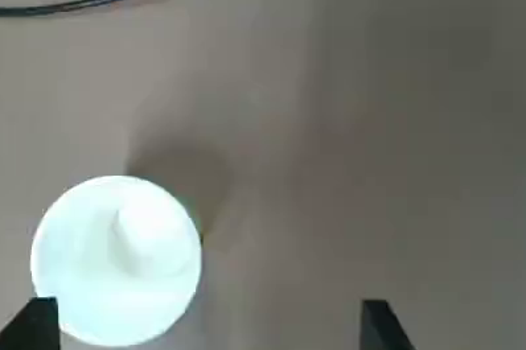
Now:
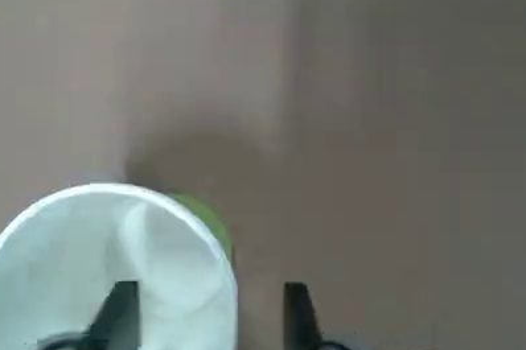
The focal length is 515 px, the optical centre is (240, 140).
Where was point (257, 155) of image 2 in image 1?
[227, 166]
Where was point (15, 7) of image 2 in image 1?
[50, 51]
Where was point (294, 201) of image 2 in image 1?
[254, 200]
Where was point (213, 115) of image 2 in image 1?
[196, 136]
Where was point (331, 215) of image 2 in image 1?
[280, 212]
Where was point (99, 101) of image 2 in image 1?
[112, 123]
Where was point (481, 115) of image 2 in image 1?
[391, 141]
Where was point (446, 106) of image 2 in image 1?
[366, 133]
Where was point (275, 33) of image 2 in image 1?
[243, 77]
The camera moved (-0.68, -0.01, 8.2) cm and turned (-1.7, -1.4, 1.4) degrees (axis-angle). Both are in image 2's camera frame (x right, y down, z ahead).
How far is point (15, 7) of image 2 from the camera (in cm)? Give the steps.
Same point in image 1: (50, 51)
Lens distortion: small
Corrected for the turn = (50, 51) rotated by (1.7, 1.4, -1.4) degrees = (61, 41)
Shift in x = 61 - 15 = 46 px
Pixels from centre = 61 - 240 = -179 px
Depth = (focal length * move right - pixels from centre * move ahead) / shift = (515 * (-0.68) - (-179) * 8.2) / 46 = (-350.2 - (-1467.8)) / 46 = 1117.6 / 46 = 24.3 cm
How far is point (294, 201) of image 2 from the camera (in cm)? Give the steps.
Same point in image 1: (254, 200)
Lens distortion: small
Corrected for the turn = (254, 200) rotated by (1.7, 1.4, -1.4) degrees = (268, 184)
Shift in x = 268 - 294 = -26 px
Pixels from centre = 268 - 240 = 28 px
Depth = (focal length * move right - pixels from centre * move ahead) / shift = (515 * (-0.68) - 28 * 8.2) / (-26) = (-350.2 - 229.6) / (-26) = -579.8 / (-26) = 22.3 cm
